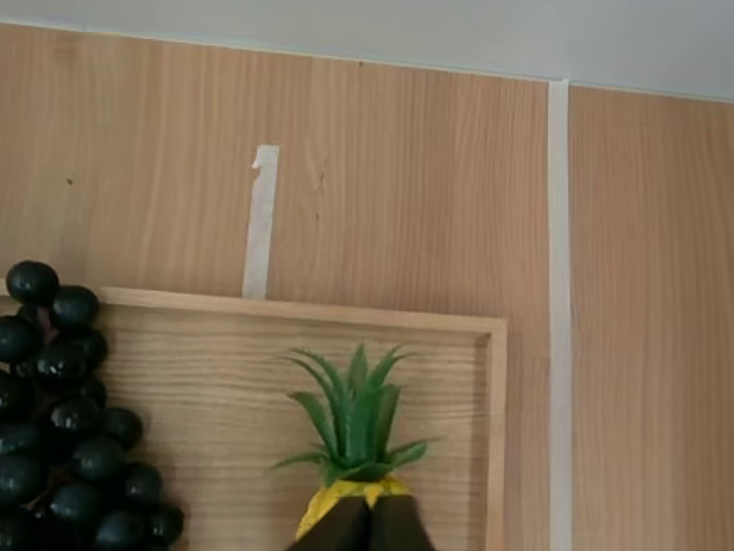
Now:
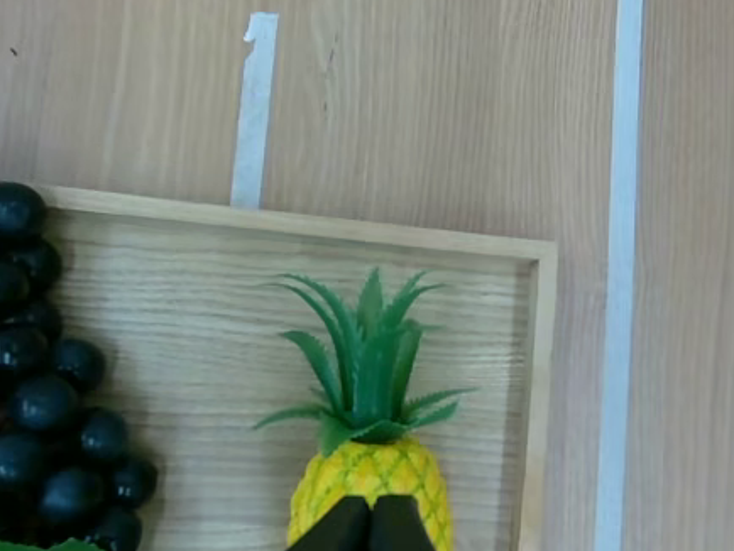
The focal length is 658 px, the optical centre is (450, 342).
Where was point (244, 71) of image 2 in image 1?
[252, 191]
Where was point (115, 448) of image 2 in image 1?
[152, 495]
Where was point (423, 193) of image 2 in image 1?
[398, 283]
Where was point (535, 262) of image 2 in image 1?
[489, 335]
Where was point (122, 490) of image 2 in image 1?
[156, 530]
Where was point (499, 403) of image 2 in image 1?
[465, 450]
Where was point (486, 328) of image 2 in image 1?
[451, 390]
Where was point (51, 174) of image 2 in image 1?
[98, 276]
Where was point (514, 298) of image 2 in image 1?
[474, 364]
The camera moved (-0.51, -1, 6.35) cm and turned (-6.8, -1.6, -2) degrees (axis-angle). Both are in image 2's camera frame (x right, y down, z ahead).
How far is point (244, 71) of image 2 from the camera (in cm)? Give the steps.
Same point in image 1: (252, 191)
Lens distortion: small
Without the rotation = (252, 191) rotated by (6.8, 1.6, 2) degrees = (272, 101)
Parallax in y = 101 - 71 = 30 px
Pixels from centre = 101 - 342 = -241 px
Depth = (focal length * move down - pixels from centre * move ahead) / parallax = (658 * (-1) - (-241) * 6.35) / 30 = (-658 - (-1530.35)) / 30 = 872.35 / 30 = 29.1 cm
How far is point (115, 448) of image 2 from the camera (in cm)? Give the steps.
Same point in image 1: (152, 495)
Lens distortion: small
Without the rotation = (152, 495) rotated by (6.8, 1.6, 2) degrees = (176, 403)
Parallax in x = 176 - 115 = 61 px
Pixels from centre = 176 - 450 = -274 px
Depth = (focal length * move right - pixels from centre * move ahead) / parallax = (658 * (-0.51) - (-274) * 6.35) / 61 = (-335.58 - (-1739.9)) / 61 = 1404.32 / 61 = 23.0 cm
